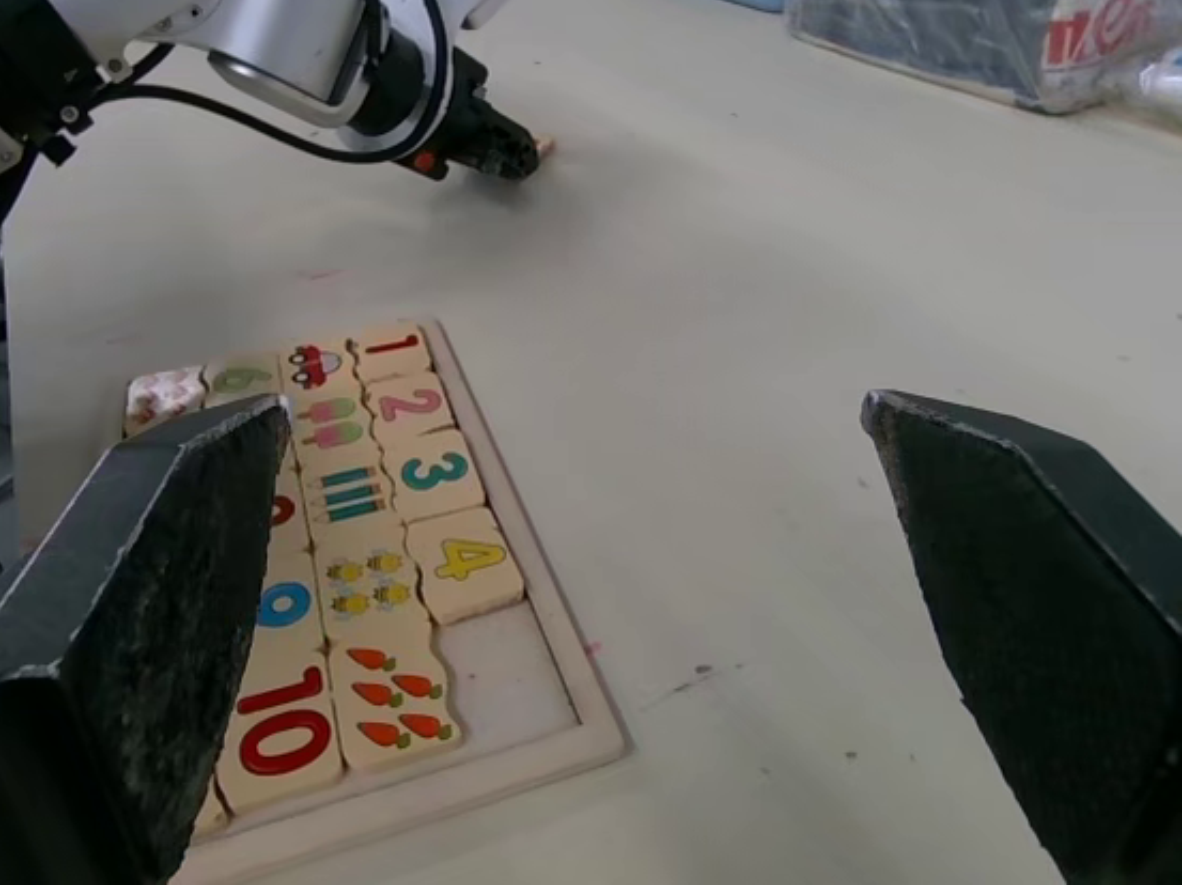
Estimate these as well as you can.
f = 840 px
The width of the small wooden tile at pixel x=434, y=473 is 27 mm.
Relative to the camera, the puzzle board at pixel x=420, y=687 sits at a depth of 208 mm.
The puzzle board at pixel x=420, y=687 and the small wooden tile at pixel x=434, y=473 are 75 mm apart.
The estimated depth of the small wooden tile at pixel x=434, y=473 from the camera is 267 mm.
